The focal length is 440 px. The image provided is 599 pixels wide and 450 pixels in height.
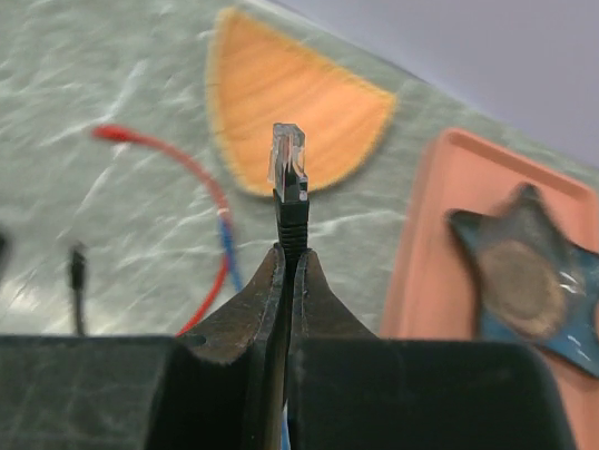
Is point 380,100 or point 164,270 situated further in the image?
point 380,100

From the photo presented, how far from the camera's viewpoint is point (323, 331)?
81 mm

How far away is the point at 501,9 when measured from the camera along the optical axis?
498 millimetres

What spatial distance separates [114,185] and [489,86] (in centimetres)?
49.5

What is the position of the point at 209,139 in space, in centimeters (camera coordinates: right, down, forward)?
(-9.9, -9.5, 48.4)

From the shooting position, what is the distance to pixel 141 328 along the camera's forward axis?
0.388 meters

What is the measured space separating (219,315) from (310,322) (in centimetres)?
1.9

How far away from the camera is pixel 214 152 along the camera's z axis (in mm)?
479

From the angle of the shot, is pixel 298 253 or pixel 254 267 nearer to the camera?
pixel 298 253

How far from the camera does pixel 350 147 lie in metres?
0.505

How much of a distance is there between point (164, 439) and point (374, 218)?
0.472m

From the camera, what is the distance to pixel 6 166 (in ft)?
1.364

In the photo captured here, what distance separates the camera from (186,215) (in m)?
0.441

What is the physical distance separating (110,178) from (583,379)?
52.4cm

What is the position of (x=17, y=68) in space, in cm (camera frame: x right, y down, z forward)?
(-30.1, -16.7, 46.2)

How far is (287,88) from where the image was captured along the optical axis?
1.726 feet

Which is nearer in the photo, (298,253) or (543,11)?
(298,253)

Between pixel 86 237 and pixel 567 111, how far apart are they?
60.8 centimetres

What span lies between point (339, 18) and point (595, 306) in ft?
1.549

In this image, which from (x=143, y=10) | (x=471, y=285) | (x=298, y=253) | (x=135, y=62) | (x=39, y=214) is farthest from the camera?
(x=143, y=10)

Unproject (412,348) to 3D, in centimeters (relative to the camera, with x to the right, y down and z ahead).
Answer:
(0.9, 0.9, 3.4)

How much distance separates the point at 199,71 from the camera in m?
0.519

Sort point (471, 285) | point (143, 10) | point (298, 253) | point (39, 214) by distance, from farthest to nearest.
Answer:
1. point (143, 10)
2. point (471, 285)
3. point (39, 214)
4. point (298, 253)
